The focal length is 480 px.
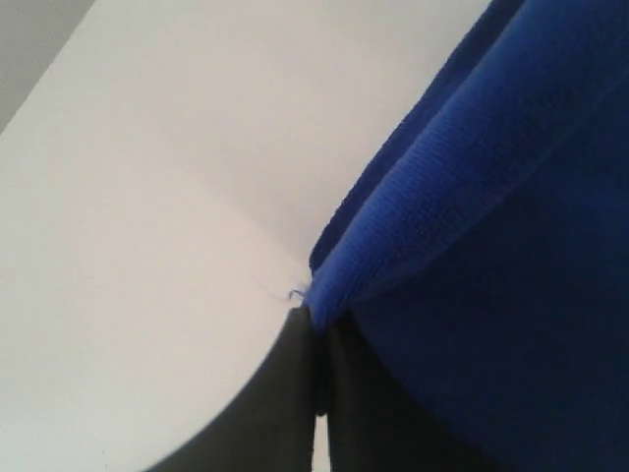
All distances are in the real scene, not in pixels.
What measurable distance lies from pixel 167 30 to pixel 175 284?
0.161 meters

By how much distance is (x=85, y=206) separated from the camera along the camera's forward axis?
0.972 ft

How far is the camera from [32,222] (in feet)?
1.040

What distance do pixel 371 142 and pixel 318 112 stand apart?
0.034 m

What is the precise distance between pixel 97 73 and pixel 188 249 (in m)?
0.156

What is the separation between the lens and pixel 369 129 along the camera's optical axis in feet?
0.722

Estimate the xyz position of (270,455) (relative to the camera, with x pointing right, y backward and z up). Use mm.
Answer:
(-5, -61, -30)

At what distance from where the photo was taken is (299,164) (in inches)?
9.16

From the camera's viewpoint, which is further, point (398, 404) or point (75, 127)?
point (75, 127)

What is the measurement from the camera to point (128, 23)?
0.325 metres

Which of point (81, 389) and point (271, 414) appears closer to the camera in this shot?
point (271, 414)

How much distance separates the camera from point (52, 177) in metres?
0.321

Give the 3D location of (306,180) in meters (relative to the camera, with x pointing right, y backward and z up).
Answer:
(-0.003, -0.229, 0.016)

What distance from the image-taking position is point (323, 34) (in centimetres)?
24.6

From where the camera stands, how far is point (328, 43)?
24.3 cm

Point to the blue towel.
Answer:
(472, 226)

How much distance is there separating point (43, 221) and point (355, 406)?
0.297 metres

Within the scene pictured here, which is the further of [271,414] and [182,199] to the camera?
[182,199]
